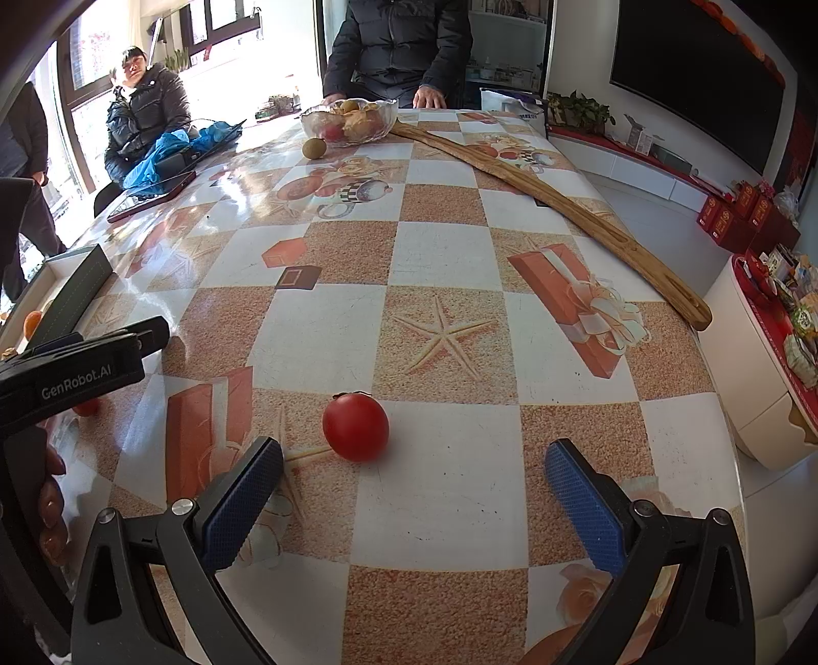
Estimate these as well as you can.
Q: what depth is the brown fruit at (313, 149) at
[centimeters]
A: 28.1
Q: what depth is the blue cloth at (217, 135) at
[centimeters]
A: 36.0
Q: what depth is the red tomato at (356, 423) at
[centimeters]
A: 10.0
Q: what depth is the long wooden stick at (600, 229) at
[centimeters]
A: 18.4
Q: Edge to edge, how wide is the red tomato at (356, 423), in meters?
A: 0.023
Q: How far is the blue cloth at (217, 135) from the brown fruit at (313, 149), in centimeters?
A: 27.1
